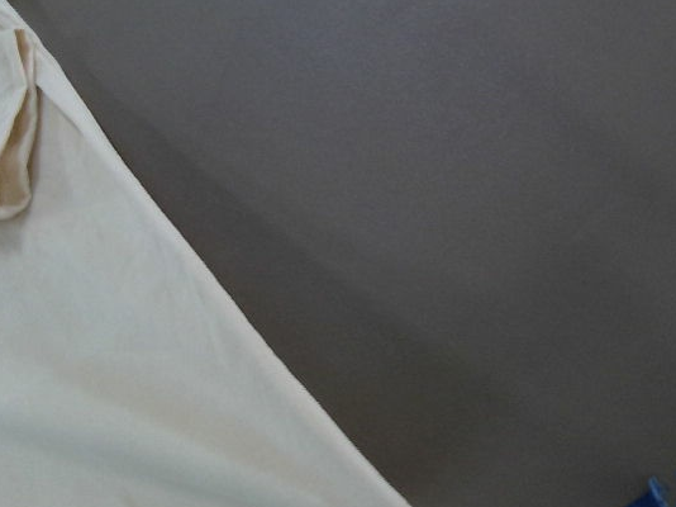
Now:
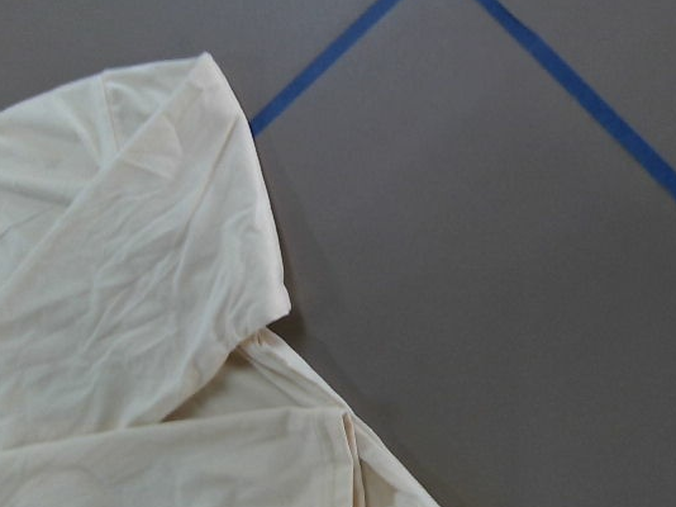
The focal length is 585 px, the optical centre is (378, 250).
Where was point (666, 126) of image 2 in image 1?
out of view
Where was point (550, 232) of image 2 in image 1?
out of view
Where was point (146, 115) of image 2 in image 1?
out of view
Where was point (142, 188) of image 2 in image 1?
out of view
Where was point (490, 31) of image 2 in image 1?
out of view
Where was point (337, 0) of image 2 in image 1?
out of view
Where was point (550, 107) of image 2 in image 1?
out of view
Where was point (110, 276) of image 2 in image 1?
out of view
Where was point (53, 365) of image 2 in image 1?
out of view
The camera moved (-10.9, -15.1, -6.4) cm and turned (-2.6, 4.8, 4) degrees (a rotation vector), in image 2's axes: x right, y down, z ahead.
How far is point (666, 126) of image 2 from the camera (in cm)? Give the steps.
In image 1: out of view, so can't triangulate
Depth ≈ 29.4 cm
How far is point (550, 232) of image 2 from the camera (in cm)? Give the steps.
In image 1: out of view, so can't triangulate
Depth ≈ 30.1 cm
